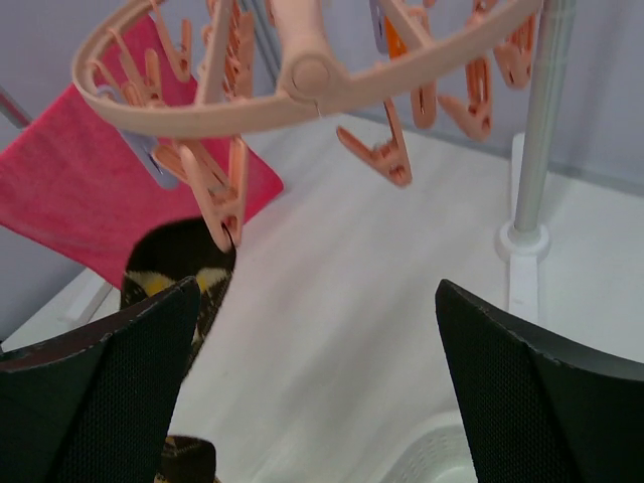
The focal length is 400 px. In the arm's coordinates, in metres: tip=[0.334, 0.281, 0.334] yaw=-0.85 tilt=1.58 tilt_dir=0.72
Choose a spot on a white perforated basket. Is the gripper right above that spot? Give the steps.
White perforated basket: at (435, 457)
Where the gripper would land: (398, 440)
Offset right in the picture ~ 0.025 m
Offset up in the picture ~ -0.005 m
Picture right, in the arm's axes = (cos(yaw), sin(yaw)) = (cos(-0.85), sin(-0.85)) = (0.660, -0.751)
Picture up, in the arm's axes = (-sin(yaw), cos(yaw)) = (0.751, 0.660)
Move = offset right * picture right + offset up * picture up = 0.025 * (0.660, -0.751) + (-0.005) * (0.751, 0.660) = (0.013, -0.022) m
Target = tip + move = (0.334, 0.281) + (0.013, -0.022) = (0.347, 0.259) m
Distance to move = sqrt(0.013**2 + (-0.022)**2) = 0.026 m
Lined up (within 0.02 m)? 0.026 >= 0.02, so no
